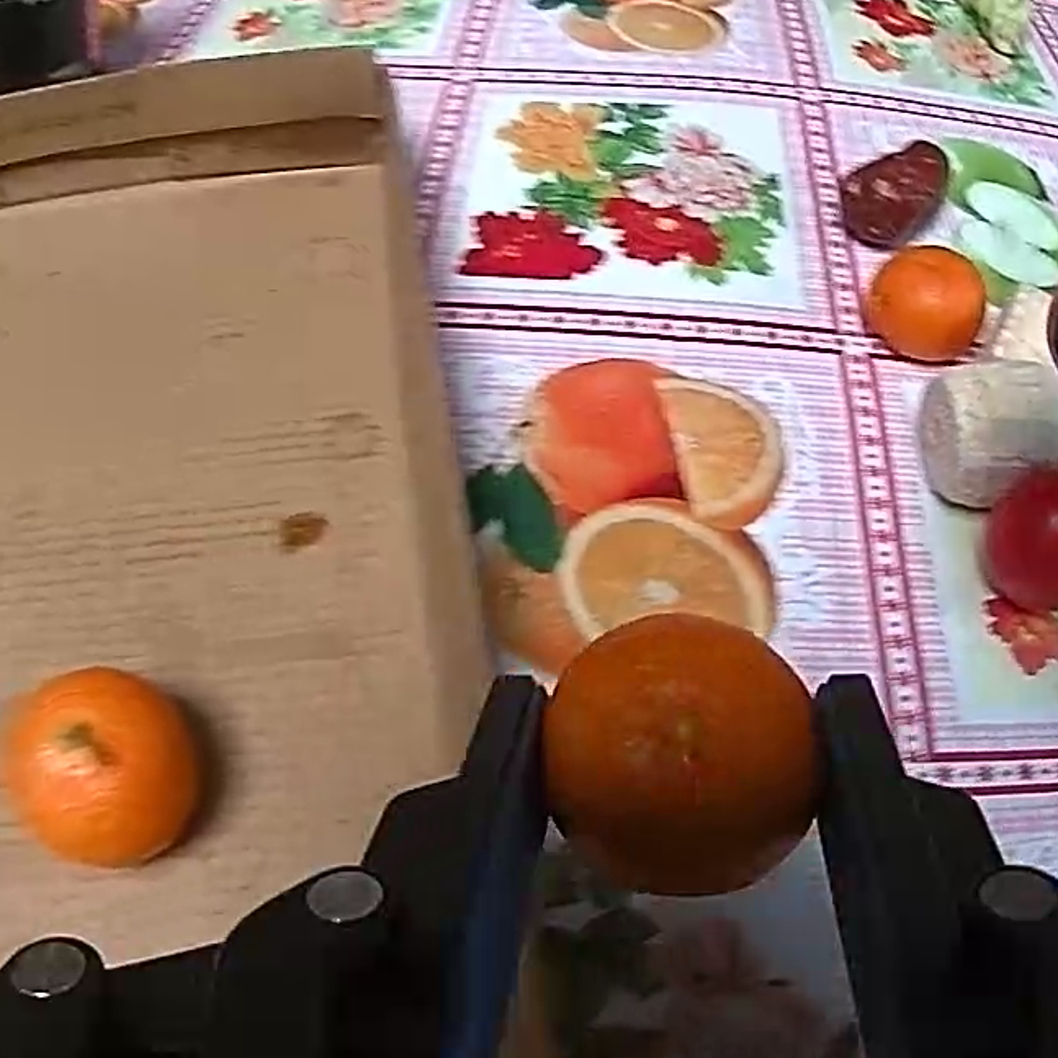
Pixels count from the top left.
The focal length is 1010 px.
If this picture were rotated 180 degrees, would the red tomato at 1050,529 end up to the left or right of the orange at 677,728? -> left
When the wrist drifts right in the image from above the red tomato at 1050,529, is it going away from or toward the orange at 677,728? -> away from
With one ping from a sonar on the camera, would it pick up the echo off the red tomato at 1050,529 after the one off the orange at 677,728? -> yes
Treating the image as a 2D array with row 0 at the bottom, is the red tomato at 1050,529 in a lower-numbered row than the orange at 677,728? -> no
If this photo were mirrored left to right, would the part of the cardboard box at 13,388 end up on the right half? -> yes
Suppose the cardboard box at 13,388 moved straight down the image without any sideways drift. Would it end up in the right half of the frame? -> no
